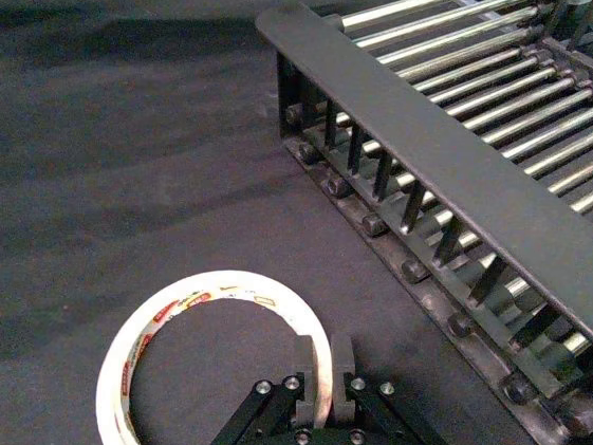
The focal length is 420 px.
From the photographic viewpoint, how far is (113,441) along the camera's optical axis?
160 mm

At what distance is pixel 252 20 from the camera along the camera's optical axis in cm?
38.4

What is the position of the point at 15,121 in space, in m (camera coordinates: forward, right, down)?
(0.292, -0.196, -0.071)

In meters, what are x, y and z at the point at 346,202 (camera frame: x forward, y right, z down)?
(0.231, 0.028, -0.011)

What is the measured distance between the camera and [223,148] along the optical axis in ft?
0.881

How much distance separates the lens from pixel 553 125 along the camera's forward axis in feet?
0.895

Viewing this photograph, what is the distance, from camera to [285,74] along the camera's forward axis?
0.229m

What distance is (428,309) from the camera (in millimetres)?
190

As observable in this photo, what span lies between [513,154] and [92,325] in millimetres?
242

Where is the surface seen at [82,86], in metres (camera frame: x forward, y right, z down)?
(0.318, -0.162, -0.104)

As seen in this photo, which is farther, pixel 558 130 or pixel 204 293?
pixel 558 130

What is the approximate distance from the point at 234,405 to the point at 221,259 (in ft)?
0.237

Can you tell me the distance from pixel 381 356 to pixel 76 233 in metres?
0.171

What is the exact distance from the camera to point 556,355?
164 millimetres

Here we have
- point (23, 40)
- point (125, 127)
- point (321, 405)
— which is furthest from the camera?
point (23, 40)

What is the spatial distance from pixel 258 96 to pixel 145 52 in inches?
4.67

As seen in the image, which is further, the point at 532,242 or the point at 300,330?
the point at 300,330

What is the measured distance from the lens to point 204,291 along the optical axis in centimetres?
19.4

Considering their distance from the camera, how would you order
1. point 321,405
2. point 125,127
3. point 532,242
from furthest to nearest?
point 125,127
point 321,405
point 532,242

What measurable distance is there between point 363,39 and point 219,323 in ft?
0.561

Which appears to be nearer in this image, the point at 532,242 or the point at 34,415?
the point at 532,242

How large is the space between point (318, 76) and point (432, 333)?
0.403ft

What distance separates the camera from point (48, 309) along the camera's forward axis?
19.7 cm
